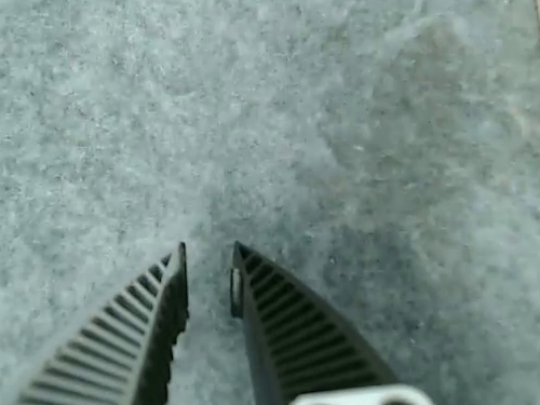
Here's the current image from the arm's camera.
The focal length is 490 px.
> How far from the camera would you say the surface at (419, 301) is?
149 mm
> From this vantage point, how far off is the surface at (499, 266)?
152 mm
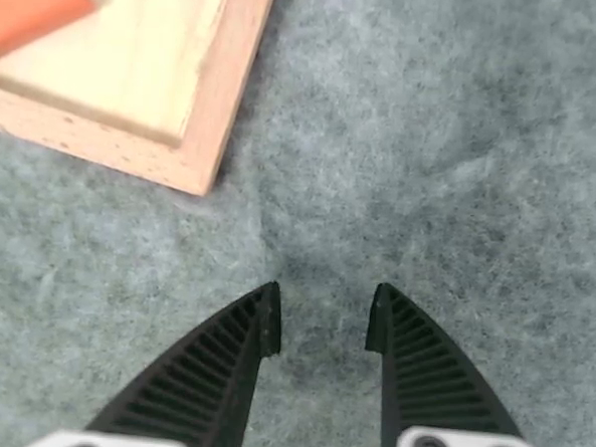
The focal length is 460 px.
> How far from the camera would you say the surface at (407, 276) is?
126 mm
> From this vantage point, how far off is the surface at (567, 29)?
126 mm
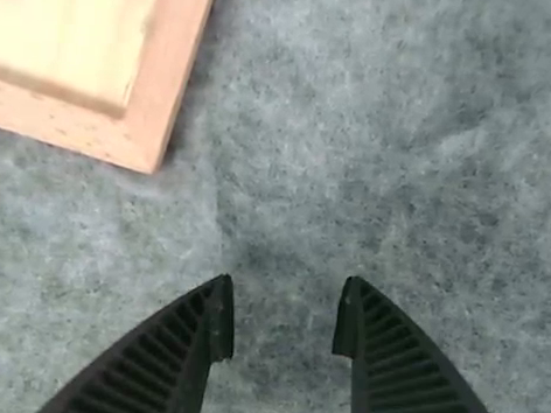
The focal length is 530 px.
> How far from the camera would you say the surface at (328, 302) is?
127 mm
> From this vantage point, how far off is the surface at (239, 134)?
122 mm
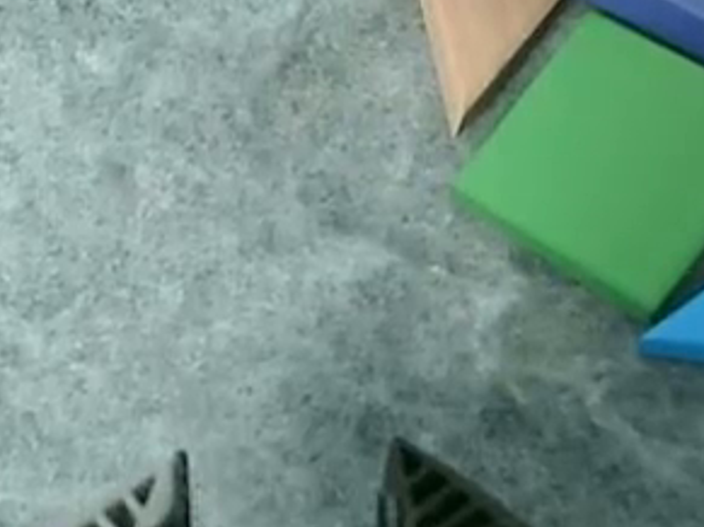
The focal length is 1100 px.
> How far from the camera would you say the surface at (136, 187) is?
171 mm
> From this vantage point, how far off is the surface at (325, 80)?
173 mm
